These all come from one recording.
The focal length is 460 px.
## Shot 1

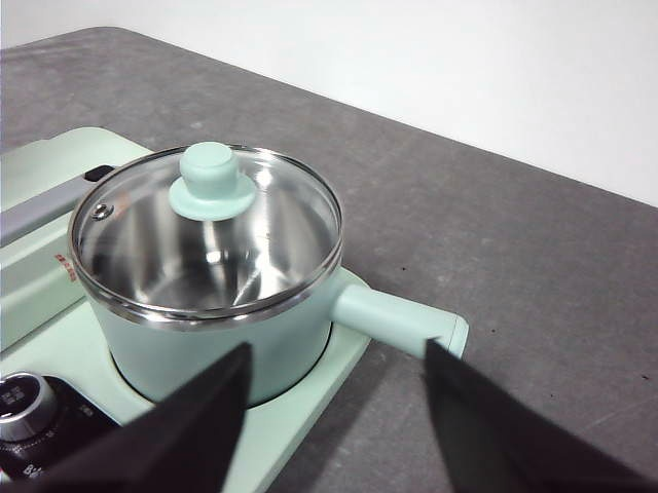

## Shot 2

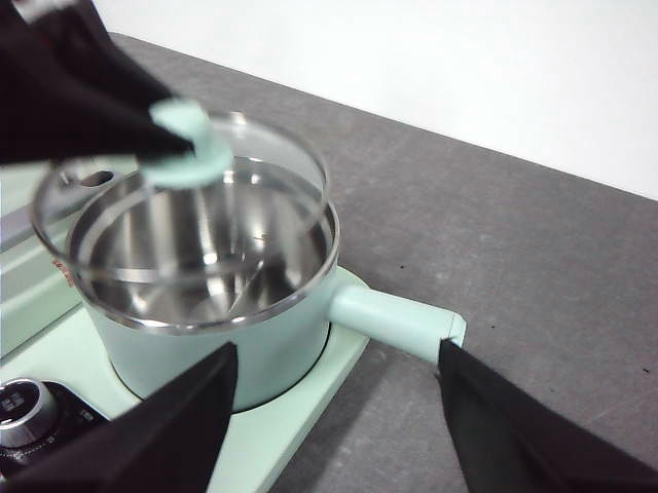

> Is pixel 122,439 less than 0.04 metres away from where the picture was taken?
no
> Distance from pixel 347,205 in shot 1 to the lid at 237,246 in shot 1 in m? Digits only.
0.292
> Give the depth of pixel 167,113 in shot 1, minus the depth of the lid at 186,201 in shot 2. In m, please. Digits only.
0.375
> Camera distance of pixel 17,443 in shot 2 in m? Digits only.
0.254
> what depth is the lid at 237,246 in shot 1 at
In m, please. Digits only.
0.260
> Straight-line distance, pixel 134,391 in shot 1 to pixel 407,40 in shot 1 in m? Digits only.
0.565
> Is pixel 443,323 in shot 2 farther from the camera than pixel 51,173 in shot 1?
no
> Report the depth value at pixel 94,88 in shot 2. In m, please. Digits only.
0.191
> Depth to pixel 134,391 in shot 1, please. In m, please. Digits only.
0.286
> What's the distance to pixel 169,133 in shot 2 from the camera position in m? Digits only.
0.187
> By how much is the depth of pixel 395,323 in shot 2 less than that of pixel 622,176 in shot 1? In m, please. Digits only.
0.329
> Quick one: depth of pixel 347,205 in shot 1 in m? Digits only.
0.541
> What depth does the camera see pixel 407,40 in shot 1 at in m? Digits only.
0.646
